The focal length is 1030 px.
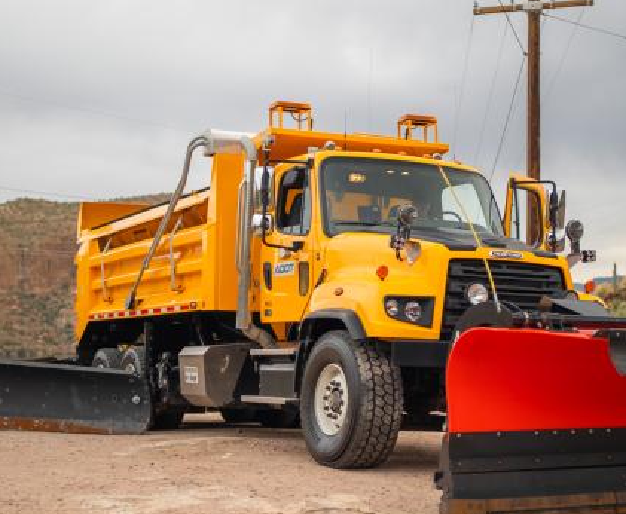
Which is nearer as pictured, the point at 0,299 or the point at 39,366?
the point at 39,366

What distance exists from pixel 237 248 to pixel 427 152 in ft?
7.29

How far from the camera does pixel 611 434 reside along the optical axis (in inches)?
250

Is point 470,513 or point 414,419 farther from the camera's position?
point 414,419

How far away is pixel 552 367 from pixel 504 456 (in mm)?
650

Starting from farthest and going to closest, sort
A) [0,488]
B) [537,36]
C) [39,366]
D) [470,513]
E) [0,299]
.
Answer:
[0,299] > [537,36] > [39,366] > [0,488] > [470,513]

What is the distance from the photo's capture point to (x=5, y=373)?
11.5 m

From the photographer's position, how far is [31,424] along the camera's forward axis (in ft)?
37.3

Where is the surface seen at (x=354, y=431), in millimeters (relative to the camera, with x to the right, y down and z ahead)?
(314, 1317, 7731)

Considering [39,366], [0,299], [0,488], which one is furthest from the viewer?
[0,299]

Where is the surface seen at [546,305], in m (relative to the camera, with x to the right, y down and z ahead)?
(1.51, 0.31, 6.63)

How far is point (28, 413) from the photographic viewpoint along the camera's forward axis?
37.5 feet

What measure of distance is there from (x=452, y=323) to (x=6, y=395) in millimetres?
5856

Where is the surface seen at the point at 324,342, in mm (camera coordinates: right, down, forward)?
(96, 689, 8298)

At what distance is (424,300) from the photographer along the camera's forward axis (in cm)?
786

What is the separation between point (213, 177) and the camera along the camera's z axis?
1069 cm

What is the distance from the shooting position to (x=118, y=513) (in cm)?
611

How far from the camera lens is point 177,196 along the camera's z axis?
11398 millimetres

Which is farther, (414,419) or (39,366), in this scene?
(39,366)

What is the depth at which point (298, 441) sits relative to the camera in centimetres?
1099

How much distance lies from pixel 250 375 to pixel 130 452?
1644mm

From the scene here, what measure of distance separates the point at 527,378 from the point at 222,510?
2.01 metres

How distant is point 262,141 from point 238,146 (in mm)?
241
